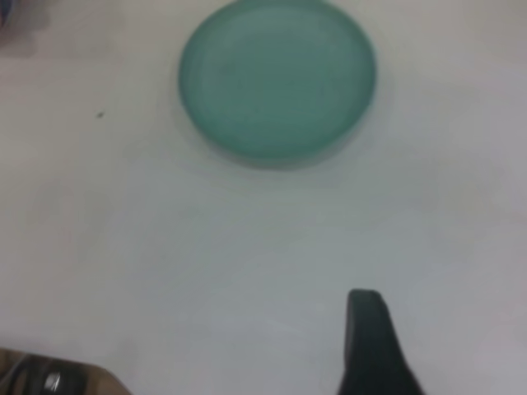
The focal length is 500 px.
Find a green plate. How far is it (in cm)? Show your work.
Pixel: (277, 73)
Opposite edges: (179, 79), (375, 79)
Size in the image = 375 - 179 = 196 px
Actual size ~ 19.7 cm
Distance from the camera = focal length * actual size / size in the image = 500 * 19.7 / 196 = 50.3 cm
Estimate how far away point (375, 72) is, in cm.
50.3
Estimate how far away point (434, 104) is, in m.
0.504
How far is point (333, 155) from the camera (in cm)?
49.1
